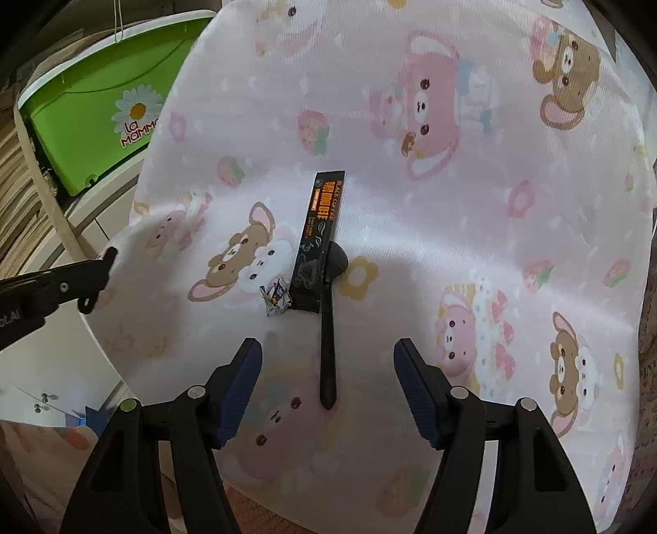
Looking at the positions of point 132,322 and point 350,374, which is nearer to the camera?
point 350,374

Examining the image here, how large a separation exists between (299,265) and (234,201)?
0.103m

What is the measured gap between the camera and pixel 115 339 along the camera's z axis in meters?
0.140

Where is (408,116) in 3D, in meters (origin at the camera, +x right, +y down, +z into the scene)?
(0.049, -0.097, 0.126)

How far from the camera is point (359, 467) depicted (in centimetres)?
9.7

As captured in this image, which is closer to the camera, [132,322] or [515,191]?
[515,191]

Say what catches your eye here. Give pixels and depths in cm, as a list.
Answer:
- black plastic spoon (328, 329): 14.4 cm

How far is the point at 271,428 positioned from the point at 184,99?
0.235 metres

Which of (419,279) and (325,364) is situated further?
(419,279)

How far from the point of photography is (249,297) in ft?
0.535

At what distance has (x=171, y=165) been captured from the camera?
0.185 meters

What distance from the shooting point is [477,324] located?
0.143 metres

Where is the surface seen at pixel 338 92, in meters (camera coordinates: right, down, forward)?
(0.006, -0.117, 0.130)

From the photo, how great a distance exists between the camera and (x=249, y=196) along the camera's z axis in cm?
20.4

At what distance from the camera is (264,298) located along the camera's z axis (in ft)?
0.515

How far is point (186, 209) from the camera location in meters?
0.225

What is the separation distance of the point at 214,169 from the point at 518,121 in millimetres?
230
